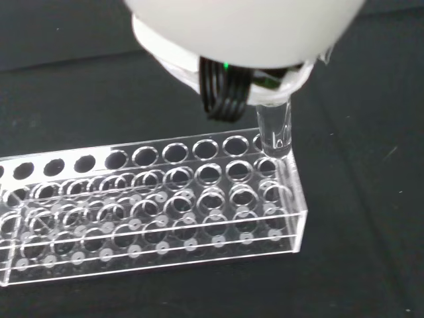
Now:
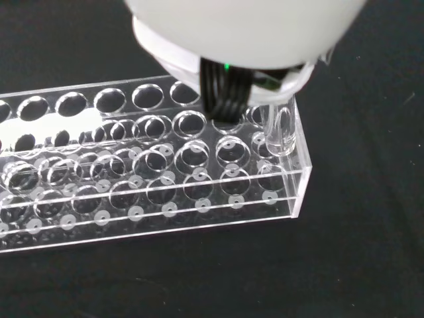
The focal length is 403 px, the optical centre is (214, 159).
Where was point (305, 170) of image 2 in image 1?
[302, 213]
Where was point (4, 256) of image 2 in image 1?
[51, 283]
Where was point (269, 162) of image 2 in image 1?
[273, 206]
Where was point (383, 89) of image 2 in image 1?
[369, 144]
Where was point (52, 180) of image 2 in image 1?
[94, 219]
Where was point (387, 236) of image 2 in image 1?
[373, 268]
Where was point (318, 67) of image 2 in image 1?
[313, 125]
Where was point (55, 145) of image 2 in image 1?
[98, 190]
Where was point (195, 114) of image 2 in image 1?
[213, 167]
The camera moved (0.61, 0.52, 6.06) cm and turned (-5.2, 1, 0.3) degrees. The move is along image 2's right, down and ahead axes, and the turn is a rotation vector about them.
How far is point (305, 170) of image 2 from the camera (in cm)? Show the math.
Match in image 1: (302, 213)
Lens distortion: small
Without the rotation = (302, 213) rotated by (5.2, -1, -0.3) degrees = (294, 176)
Disparity in x = 294 − 305 = -11 px
Pixels from centre = 294 − 214 = 80 px
Depth = (focal length × move right − pixels from centre × move ahead) / disparity = (403 × 0.61 − 80 × 6.06) / (-11) = (245.83 − 484.8) / (-11) = -238.97 / (-11) = 21.7 cm
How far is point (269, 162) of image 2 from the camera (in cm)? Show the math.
Match in image 1: (273, 206)
Lens distortion: small
Without the rotation = (273, 206) rotated by (5.2, -1, -0.3) degrees = (266, 169)
Disparity in y = 169 − 162 = 7 px, too small to triangulate
Estimated depth ≈ 27.9 cm
